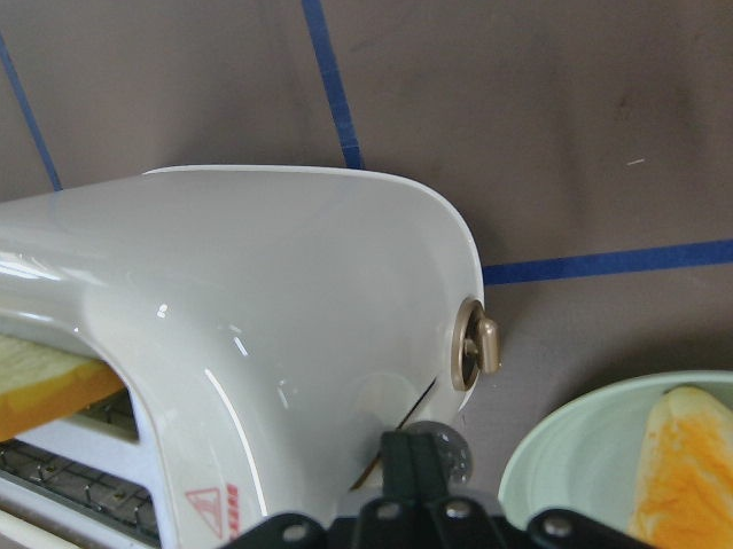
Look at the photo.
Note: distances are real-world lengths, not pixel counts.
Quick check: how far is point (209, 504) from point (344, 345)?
That's roughly 5.5 cm.
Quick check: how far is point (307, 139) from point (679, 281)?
That's roughly 18.8 cm.
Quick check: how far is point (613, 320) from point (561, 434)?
That's roughly 6.3 cm.
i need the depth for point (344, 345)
Its depth is about 15.4 cm.
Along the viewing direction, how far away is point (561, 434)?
Estimated at 25.8 cm.
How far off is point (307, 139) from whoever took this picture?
27.8 cm.
